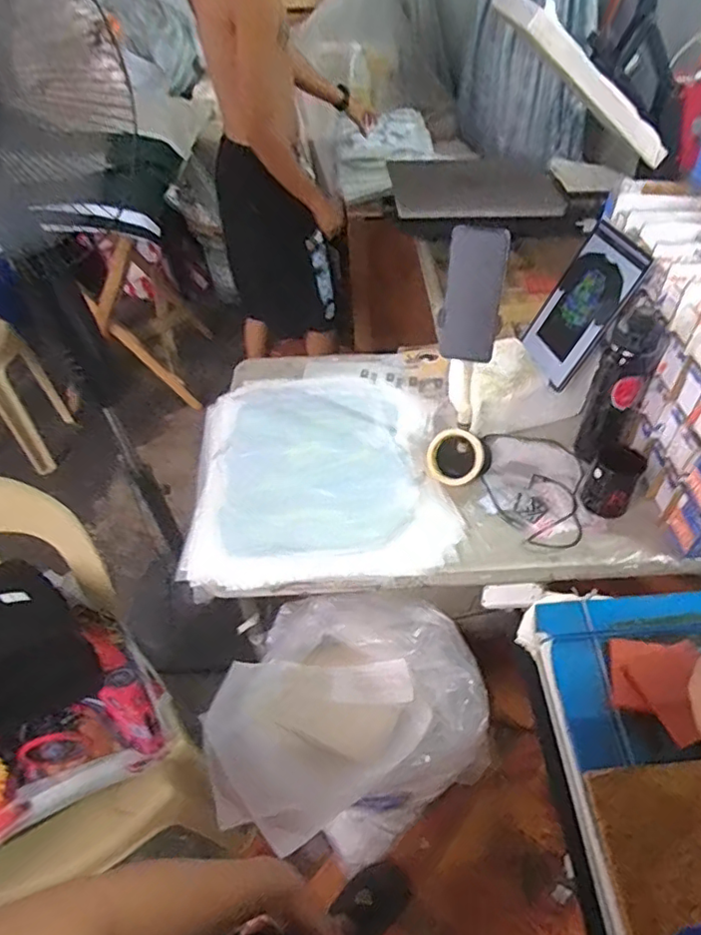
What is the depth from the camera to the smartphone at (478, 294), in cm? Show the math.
Edge pixels: (482, 227), (462, 362)
True size parallel to the image plane ≈ 19.3 cm
Size in the image = √((482 − 462)² + (362 − 227)²) = 136 px
Focal length ≈ 590 px
Distance = focal length × true size ÷ size in the image = 590 × 19.3 ÷ 136 = 83.7 cm
